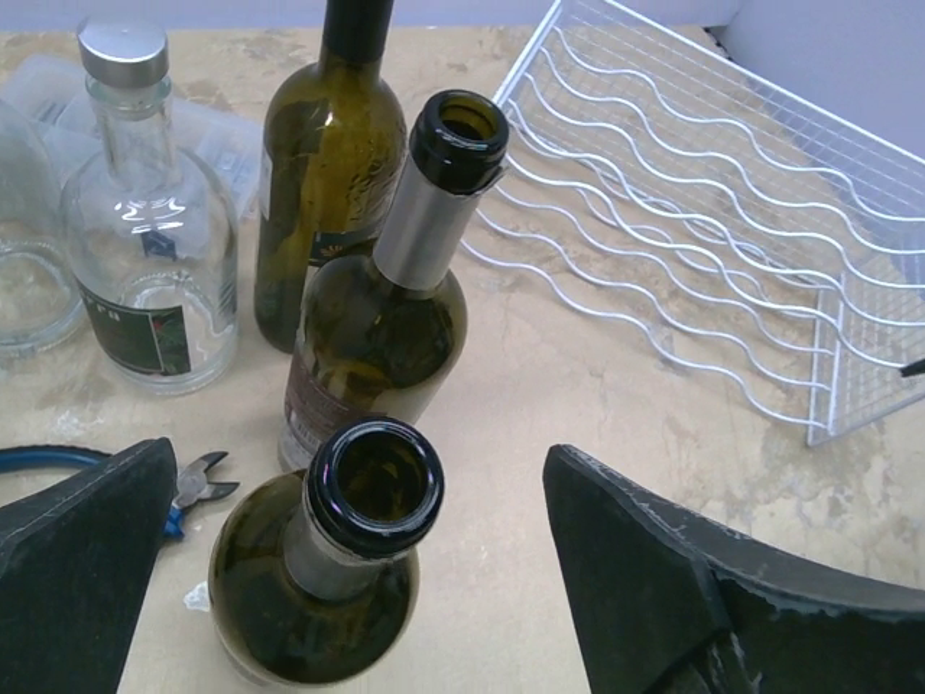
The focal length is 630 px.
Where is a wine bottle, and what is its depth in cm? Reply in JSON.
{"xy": [328, 506], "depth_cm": 12.3}
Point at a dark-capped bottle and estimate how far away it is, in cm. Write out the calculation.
Location: (383, 324)
Edges: (322, 268), (464, 299)
Span in the image = sqrt((464 - 322)**2 + (299 - 268)**2) = 145 px
Physical span ~ 6.1 cm
Distance from the camera = focal length * physical span / span in the image = 630 * 6.1 / 145 = 26.5 cm
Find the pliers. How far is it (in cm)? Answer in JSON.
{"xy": [18, 459], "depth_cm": 37.4}
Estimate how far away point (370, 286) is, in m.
0.245
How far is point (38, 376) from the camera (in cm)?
41.4
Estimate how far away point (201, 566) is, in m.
0.381
